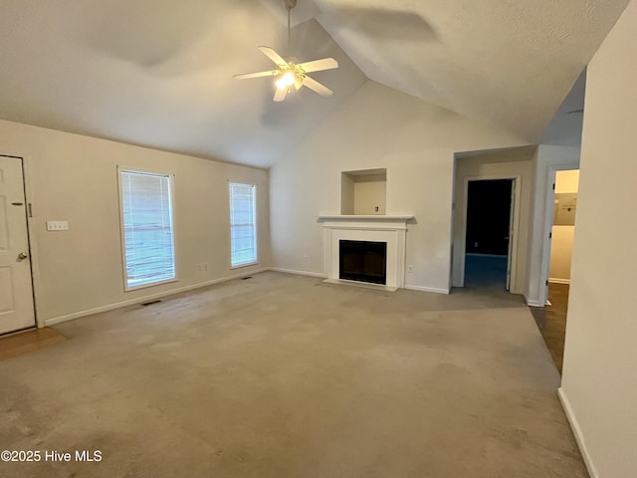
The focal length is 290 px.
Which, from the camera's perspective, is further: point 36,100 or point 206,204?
point 206,204

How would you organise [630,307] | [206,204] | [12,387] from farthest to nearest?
[206,204] > [12,387] > [630,307]

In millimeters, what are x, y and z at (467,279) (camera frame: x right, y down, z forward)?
(3038, 823, 5875)

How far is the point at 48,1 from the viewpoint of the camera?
91.4 inches

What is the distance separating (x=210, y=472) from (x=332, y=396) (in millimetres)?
918

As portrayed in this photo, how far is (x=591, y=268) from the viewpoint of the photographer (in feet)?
5.41

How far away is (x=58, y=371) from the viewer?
2.46 metres

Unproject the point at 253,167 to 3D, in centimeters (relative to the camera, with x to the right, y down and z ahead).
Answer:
(-144, -157, 635)

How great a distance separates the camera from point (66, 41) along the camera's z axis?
2631 millimetres

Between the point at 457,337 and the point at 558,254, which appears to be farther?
the point at 558,254

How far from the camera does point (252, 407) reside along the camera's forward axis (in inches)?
79.2

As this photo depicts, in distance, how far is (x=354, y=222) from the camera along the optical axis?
558 centimetres

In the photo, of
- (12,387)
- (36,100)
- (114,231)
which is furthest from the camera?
(114,231)

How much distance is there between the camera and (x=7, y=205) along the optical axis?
320 cm

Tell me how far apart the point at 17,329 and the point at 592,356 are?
5.26 meters

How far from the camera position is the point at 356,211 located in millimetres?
6227

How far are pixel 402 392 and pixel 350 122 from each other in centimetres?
474

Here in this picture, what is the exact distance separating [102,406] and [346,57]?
5.00m

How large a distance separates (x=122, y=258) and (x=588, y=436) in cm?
516

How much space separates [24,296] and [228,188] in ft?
11.0

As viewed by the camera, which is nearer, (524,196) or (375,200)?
(524,196)

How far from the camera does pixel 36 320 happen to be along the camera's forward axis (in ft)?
11.3

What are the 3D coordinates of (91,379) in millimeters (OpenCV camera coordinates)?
(-1851, 1146, 2342)
